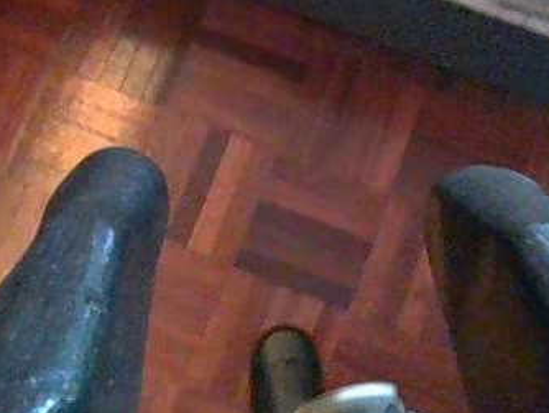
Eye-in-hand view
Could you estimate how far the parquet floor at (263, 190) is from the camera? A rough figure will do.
68 centimeters.
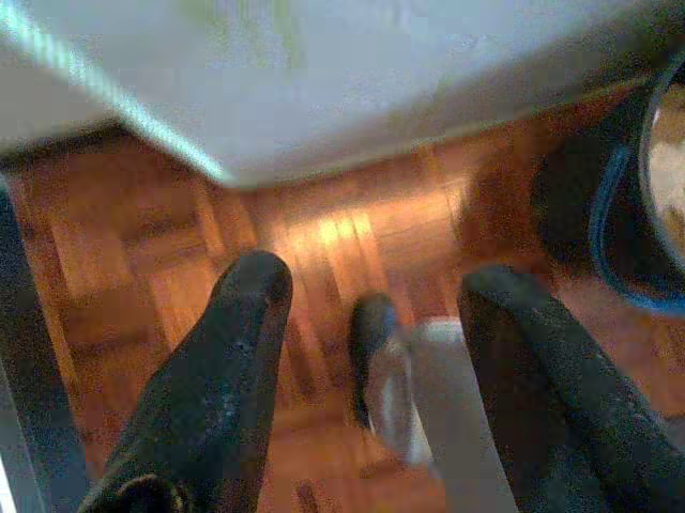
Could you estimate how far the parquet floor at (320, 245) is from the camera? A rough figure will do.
64 centimeters.
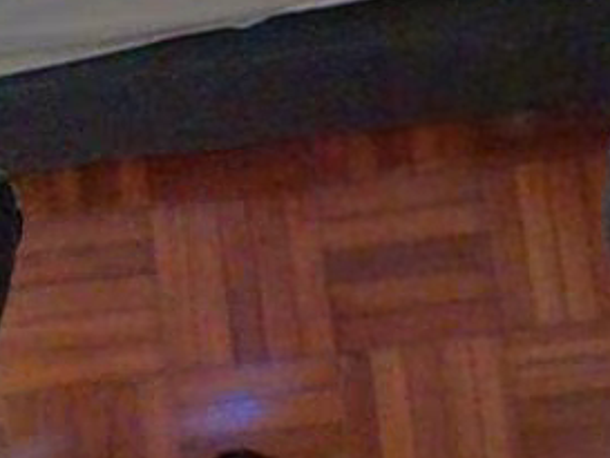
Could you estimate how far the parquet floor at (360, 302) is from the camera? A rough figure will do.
68 centimeters.
